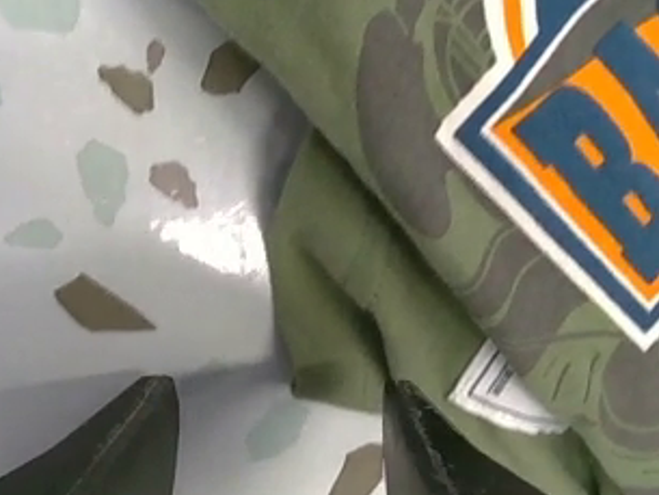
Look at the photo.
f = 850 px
A string stretched from the surface at 35,357 to the surface at 202,316 would measure 2.9 centimeters.
Straight-line distance, the surface at 305,184 to the surface at 232,253: 1.8 centimeters.
The scene depth at the surface at 126,130 is 13.7 centimeters.
The photo places the surface at 35,357 at a depth of 13.8 centimeters.
The surface at 165,29 lies at roughly 13.6 centimeters from the camera.
